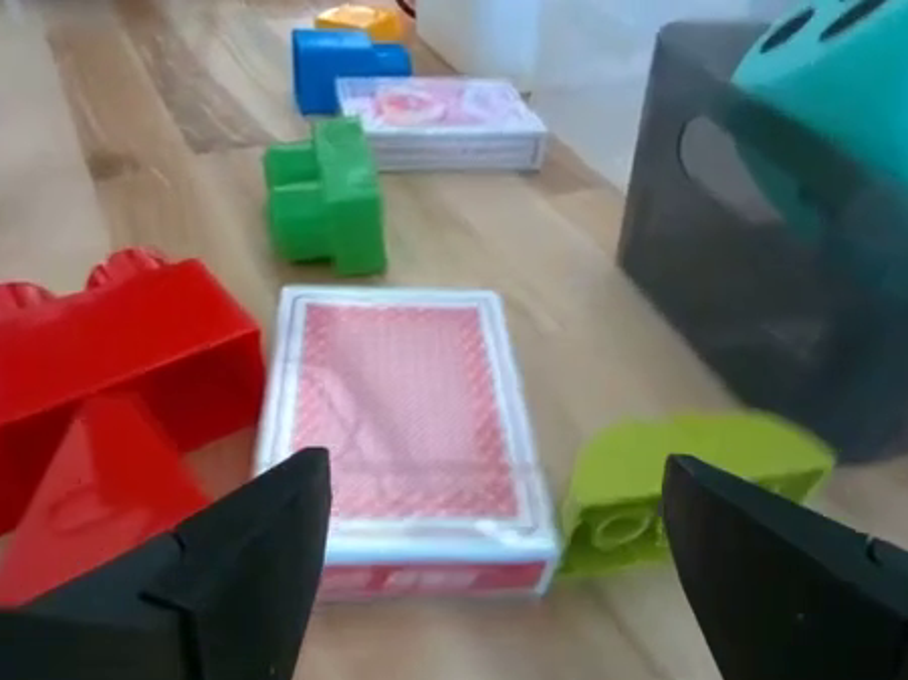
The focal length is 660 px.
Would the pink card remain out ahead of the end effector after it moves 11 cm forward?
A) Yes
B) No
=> B
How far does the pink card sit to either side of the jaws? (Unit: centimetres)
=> 2.0 cm to the left.
